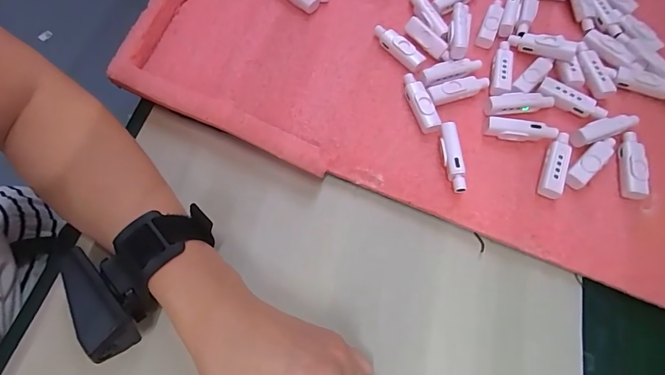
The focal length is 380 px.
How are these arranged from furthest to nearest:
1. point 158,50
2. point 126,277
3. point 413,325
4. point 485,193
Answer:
point 158,50, point 485,193, point 413,325, point 126,277

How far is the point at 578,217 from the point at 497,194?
6.1 centimetres

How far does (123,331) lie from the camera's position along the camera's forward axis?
225mm

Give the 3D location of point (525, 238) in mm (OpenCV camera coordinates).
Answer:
(144, 38, 290)

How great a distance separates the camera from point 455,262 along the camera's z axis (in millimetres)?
291

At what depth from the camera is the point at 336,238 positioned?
11.57 inches

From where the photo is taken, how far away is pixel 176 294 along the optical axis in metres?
0.220

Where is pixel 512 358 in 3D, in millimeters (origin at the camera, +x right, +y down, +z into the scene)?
(122, 116, 264)

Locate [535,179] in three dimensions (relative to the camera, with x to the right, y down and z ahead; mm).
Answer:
(160, -7, 305)

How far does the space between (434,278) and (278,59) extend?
0.744 ft

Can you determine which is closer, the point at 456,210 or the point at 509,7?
the point at 456,210

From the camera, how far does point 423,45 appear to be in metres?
0.345

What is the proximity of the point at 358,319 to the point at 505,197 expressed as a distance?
14.7 centimetres

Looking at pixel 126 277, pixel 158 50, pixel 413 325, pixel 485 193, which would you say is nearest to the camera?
pixel 126 277

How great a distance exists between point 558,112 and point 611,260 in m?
0.129

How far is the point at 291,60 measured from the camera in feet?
1.110

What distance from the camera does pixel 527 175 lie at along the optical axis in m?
0.308

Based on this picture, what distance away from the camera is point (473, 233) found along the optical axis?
0.980 ft

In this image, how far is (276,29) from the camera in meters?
0.353

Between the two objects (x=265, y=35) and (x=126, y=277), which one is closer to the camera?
(x=126, y=277)

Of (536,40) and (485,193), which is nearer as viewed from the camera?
(485,193)

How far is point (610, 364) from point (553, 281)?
0.063 meters

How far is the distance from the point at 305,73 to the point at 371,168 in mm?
106
